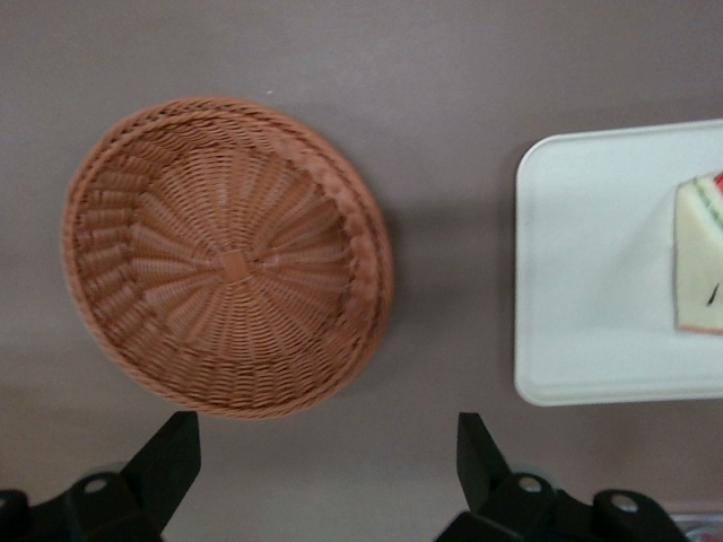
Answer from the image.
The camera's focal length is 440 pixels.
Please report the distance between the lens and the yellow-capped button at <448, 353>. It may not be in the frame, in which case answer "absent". absent
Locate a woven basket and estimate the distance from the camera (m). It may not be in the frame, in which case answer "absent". <225, 254>, 0.418m
